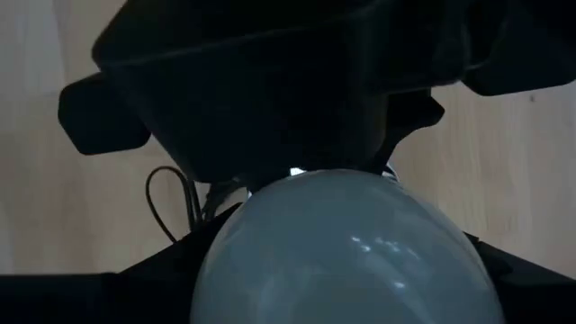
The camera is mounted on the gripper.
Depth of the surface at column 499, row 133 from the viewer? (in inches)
10.5 inches
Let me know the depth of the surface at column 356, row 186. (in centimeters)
6.7 centimeters
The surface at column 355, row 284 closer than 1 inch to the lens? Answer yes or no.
No
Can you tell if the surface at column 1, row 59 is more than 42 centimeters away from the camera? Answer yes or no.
No
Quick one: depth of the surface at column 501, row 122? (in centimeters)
26.6 centimeters
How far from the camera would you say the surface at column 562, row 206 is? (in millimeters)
265 millimeters
